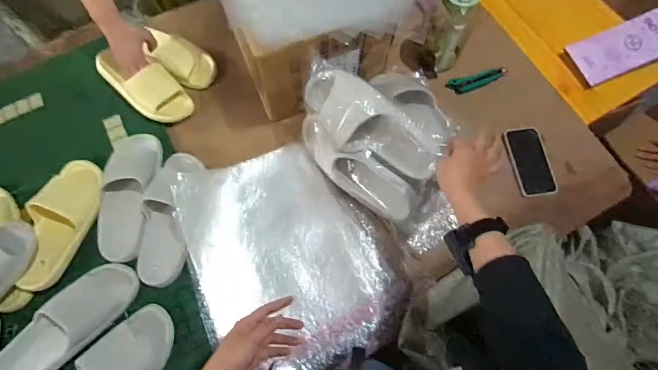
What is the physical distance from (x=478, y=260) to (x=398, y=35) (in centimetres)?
60.0

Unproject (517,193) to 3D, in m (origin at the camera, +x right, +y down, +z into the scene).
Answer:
(0.415, 0.019, 0.796)

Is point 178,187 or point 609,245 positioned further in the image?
point 609,245

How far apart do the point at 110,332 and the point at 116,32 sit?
1.931ft

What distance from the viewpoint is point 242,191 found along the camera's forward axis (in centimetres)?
75.1

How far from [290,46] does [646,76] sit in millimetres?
843

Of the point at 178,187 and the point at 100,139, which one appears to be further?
the point at 100,139

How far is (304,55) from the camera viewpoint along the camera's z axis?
2.135ft

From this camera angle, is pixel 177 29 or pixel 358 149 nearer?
pixel 358 149

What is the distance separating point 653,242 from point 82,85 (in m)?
1.438

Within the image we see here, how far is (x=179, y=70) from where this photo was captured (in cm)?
82.7

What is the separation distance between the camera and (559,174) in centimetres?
78.0

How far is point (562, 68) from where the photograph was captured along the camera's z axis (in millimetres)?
881

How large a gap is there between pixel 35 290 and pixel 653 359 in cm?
125.4

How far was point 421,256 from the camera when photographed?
0.738 metres

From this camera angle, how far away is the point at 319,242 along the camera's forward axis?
2.378ft

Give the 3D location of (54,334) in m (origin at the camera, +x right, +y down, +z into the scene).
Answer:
(-0.465, 0.254, 0.614)

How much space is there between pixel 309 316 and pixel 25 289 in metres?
0.519

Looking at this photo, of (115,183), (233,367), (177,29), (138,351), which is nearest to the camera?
(233,367)

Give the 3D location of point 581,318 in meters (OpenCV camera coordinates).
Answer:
(0.453, 0.240, 0.650)

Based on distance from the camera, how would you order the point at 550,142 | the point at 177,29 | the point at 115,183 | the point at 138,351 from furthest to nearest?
the point at 177,29 → the point at 550,142 → the point at 115,183 → the point at 138,351

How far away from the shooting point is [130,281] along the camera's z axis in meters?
0.681

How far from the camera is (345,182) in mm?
708
